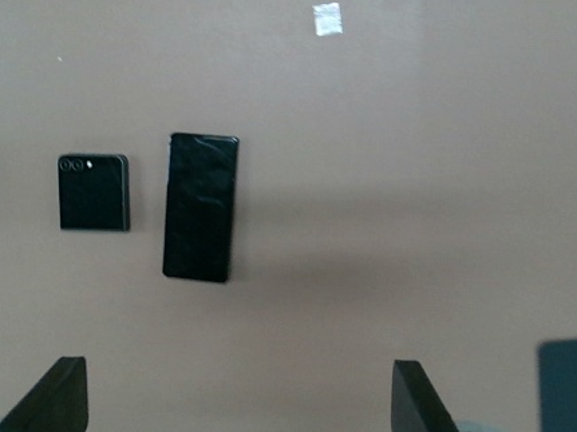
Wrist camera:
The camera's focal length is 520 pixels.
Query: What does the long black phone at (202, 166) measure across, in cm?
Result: about 7.1cm
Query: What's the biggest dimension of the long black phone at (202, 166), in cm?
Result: about 15.4cm
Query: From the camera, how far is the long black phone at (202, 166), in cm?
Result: about 54.0cm
